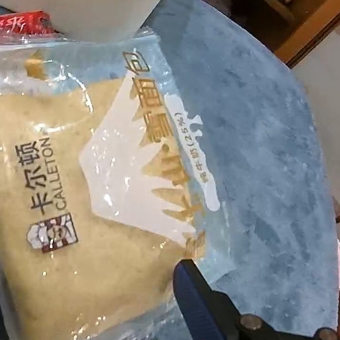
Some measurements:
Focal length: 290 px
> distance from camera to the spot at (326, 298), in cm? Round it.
23 centimeters.
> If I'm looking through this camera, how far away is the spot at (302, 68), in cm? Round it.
77 centimeters.
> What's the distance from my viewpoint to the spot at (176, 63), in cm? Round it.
25 centimeters.
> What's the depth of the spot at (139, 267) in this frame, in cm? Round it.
11 centimeters.
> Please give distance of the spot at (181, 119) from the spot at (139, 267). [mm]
73 millimeters.
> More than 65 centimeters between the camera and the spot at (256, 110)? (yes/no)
No.
